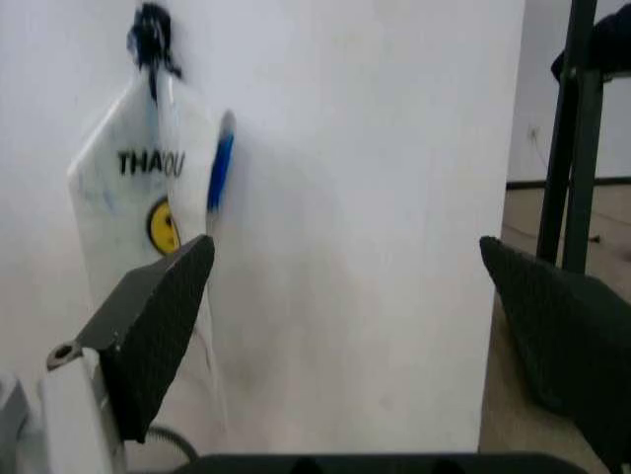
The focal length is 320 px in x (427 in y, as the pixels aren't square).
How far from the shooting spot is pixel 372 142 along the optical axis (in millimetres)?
469

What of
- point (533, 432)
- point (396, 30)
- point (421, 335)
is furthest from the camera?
point (533, 432)

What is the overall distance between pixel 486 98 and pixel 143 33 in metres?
0.476

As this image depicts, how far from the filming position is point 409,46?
44.1 centimetres

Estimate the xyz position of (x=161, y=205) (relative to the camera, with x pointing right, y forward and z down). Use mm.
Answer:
(-228, 486, -40)

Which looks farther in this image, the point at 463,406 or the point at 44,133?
the point at 463,406

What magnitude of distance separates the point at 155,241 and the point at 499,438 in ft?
2.445

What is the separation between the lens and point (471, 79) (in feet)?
1.477

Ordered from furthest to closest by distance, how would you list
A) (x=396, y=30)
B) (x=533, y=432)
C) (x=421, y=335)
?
(x=533, y=432), (x=421, y=335), (x=396, y=30)

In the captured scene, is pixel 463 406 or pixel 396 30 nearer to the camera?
pixel 396 30

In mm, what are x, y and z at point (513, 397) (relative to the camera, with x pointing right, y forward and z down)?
(485, 760, 281)

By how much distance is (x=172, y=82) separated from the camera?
0.416 m

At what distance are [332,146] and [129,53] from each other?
300mm

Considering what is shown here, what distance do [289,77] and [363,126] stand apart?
11.8cm

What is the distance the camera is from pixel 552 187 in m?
0.859

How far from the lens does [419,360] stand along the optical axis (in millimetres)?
545

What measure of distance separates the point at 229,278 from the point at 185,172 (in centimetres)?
16.6

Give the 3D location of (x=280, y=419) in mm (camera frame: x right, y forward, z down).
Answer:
(-55, 571, 239)

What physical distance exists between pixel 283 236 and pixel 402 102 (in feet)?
0.754

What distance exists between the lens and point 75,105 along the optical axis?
0.458 metres

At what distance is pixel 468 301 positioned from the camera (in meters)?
0.521

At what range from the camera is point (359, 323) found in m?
0.530
